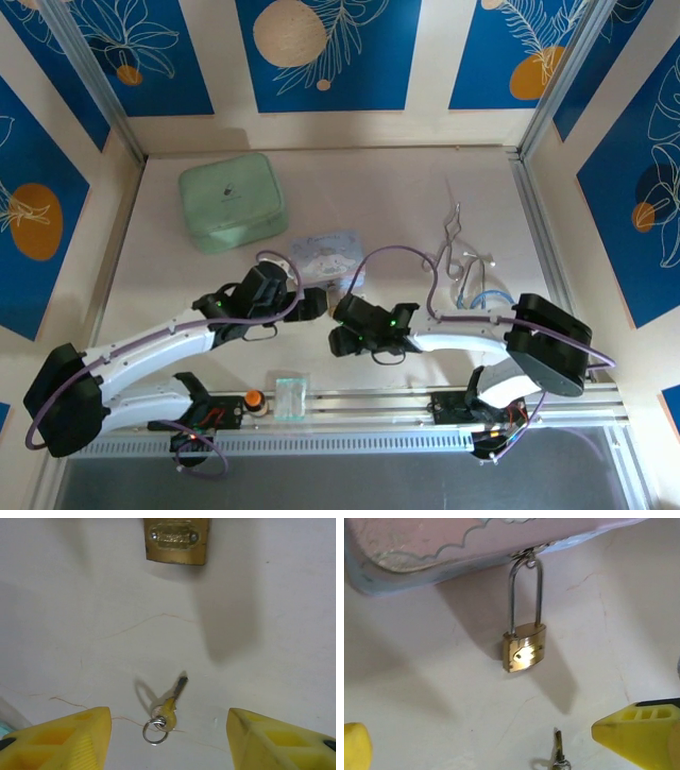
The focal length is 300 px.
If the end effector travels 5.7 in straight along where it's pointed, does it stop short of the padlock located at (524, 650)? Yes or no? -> no
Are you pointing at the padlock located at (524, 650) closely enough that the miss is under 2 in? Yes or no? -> yes
